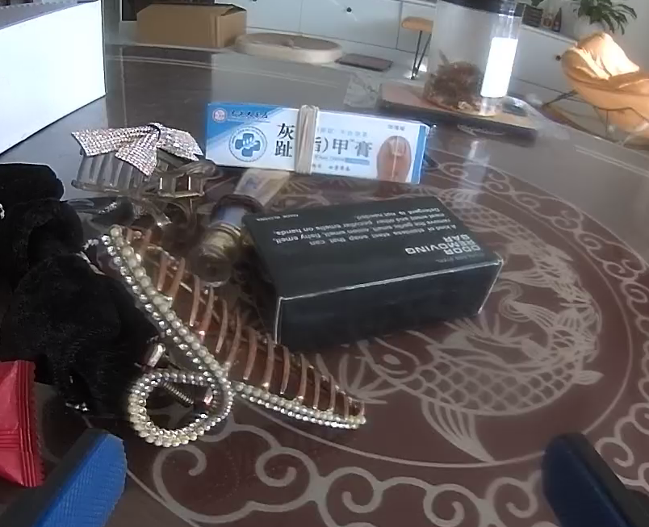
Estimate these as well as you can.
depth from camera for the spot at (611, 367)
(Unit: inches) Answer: I'd estimate 8.2 in.
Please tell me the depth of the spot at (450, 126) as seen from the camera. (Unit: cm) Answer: Roughly 43.7 cm from the viewpoint.
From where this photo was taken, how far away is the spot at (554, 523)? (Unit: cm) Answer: 14.3 cm or so.
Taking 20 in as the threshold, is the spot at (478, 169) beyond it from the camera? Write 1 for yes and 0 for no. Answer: 0
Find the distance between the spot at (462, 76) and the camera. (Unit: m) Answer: Somewhere near 0.443 m.
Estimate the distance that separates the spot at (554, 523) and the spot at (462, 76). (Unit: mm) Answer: I get 408 mm.
